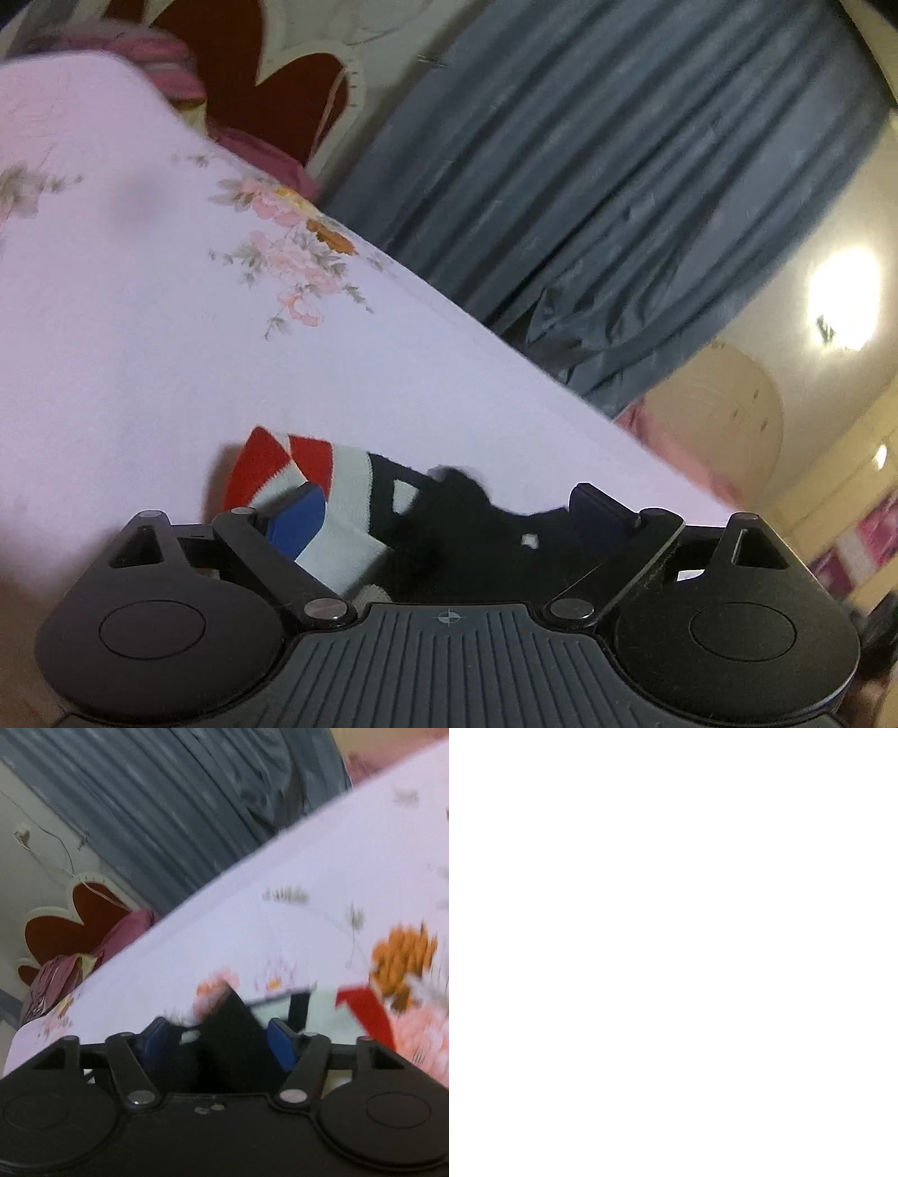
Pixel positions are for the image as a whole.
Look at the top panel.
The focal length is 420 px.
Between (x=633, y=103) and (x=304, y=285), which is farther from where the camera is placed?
(x=633, y=103)

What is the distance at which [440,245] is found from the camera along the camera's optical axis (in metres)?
1.327

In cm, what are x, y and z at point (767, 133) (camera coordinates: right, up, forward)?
(117.0, 94.3, 99.0)

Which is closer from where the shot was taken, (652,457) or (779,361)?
(652,457)

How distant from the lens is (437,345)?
318mm

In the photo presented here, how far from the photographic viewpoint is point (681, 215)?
47.96 inches

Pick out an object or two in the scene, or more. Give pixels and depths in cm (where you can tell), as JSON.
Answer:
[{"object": "small knitted garment", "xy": [314, 470]}, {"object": "floral bed sheet", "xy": [168, 336], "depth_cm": 15.3}]

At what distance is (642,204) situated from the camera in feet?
3.917

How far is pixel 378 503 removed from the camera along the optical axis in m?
0.158

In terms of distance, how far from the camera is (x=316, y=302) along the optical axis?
25.0cm

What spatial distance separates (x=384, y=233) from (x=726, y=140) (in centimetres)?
127.7

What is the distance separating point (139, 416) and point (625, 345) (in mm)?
1513

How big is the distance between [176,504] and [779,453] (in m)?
2.778

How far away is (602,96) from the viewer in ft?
3.407

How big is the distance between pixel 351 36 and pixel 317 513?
1.479 meters

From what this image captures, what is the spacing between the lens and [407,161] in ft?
3.841

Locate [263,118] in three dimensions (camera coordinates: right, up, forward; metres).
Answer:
(-0.610, 0.882, 1.068)

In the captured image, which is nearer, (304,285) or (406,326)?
(304,285)
